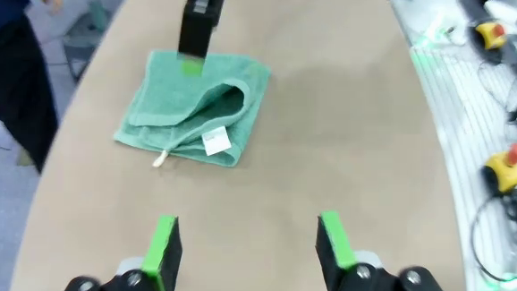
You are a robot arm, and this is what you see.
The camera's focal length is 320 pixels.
From the image, the width of the small white label at (216,141) is estimated at 3.3 cm.
